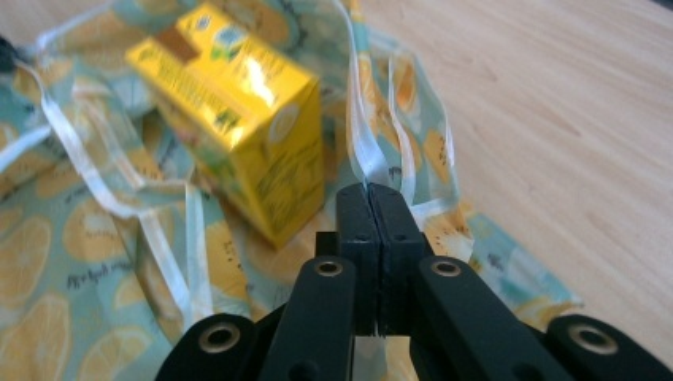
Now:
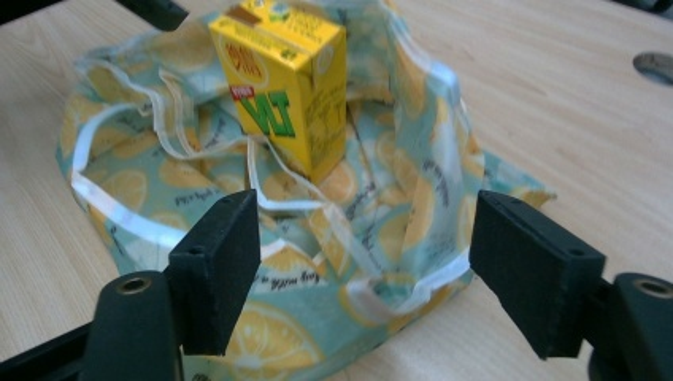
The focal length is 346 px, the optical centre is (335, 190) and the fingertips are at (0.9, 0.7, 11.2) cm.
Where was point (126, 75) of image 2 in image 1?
[43, 86]
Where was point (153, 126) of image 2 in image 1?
[72, 163]
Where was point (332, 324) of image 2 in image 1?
out of view
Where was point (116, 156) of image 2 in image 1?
[36, 191]
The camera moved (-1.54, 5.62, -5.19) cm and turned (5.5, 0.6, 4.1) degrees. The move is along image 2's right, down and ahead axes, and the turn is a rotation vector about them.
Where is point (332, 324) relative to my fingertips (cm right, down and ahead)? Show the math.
Same point in image 1: out of view, so can't triangulate
Depth by eye ≈ 17.4 cm
Right of the camera = (x − centre x) × depth ÷ focal length = (332 − 335) × 17.4 ÷ 346 = -0.2 cm
Down from the camera = (y − centre y) × depth ÷ focal length = (324 − 190) × 17.4 ÷ 346 = 6.7 cm
Offset = (right, down, depth) − fingertips = (-0.2, 6.7, 17.4) − (0.9, 0.7, 11.2) = (-1.1, 6.0, 6.2) cm
If I closed now, would that point be between the fingertips? no
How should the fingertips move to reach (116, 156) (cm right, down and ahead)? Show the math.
Same point in image 1: (36, 191)
Lens distortion: small
Corrected for the turn = (36, 191) rotated by (-5.5, -0.6, -4.1) degrees = (29, 246)
Shift in y = 246 − 156 = 90 px
Pixels from centre = 246 − 190 = 56 px
Depth = (focal length × move down − pixels from centre × move ahead) ÷ shift = (346 × 5.62 − 56 × (-5.19)) ÷ 90 = (1944.52 − (-290.64)) ÷ 90 = 2235.16 ÷ 90 = 24.8 cm
Right of the camera ≈ -15.9 cm
Down from the camera ≈ -2.4 cm
Offset = (right, down, depth) − fingertips = (-15.9, -2.4, 24.8) − (0.9, 0.7, 11.2) = (-16.8, -3.1, 13.6) cm
If I closed now, would that point be between the fingertips? no
